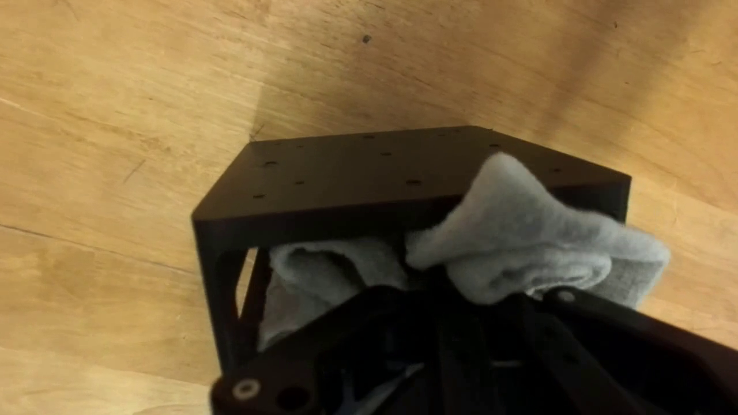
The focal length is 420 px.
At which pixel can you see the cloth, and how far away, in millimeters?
(519, 231), 107 millimeters

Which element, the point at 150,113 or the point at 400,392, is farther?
the point at 150,113

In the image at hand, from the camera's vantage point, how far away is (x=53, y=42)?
0.213 metres

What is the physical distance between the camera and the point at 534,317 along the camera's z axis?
0.339ft

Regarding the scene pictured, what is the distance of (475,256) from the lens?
11.8 centimetres

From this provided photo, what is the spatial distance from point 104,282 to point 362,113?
0.184 meters

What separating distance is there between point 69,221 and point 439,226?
226mm

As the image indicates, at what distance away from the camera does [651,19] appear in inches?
9.96

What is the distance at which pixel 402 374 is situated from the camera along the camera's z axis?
0.123 m

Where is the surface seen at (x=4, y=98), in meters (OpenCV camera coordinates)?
(-0.188, -0.057, 0.217)

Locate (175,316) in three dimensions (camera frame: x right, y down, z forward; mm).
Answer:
(-123, 68, 268)

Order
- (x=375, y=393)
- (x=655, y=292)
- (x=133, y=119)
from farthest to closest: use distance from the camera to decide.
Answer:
(x=655, y=292)
(x=133, y=119)
(x=375, y=393)

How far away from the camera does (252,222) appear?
11.6 centimetres

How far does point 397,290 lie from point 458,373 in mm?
43

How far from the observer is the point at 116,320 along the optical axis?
26.3 cm

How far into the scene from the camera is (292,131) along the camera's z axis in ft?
0.798

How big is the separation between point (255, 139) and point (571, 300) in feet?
0.610
